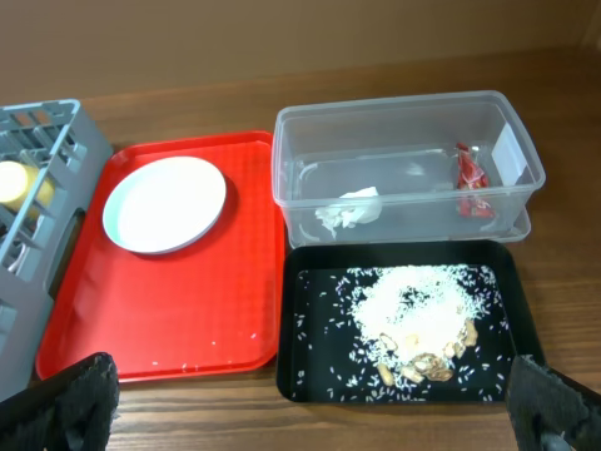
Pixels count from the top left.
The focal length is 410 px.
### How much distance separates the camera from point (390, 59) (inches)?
~30.9 in

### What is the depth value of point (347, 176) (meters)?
~0.611 m

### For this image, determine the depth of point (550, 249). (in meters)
~0.496 m

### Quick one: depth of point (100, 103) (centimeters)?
~82.5 cm

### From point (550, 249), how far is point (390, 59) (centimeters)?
~47.8 cm

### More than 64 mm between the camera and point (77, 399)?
yes

